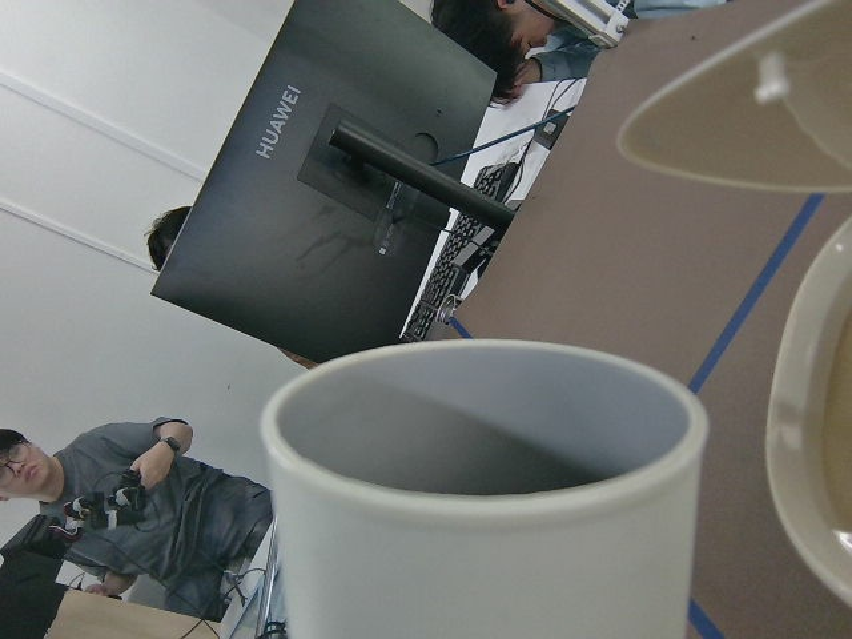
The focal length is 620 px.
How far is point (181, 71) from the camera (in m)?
2.343
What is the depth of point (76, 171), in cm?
234.9
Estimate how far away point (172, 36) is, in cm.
230.1
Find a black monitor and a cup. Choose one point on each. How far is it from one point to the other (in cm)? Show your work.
Black monitor: at (302, 249), depth ≈ 80.9 cm
Cup: at (561, 518), depth ≈ 8.5 cm
Offset in the image plane ≈ 21.7 cm
Depth offset = 80.9 - 8.5 = 72.4 cm
Total distance = sqrt(offset in the image plane^2 + depth offset^2) = sqrt(21.7^2 + 72.4^2) = 75.6 cm
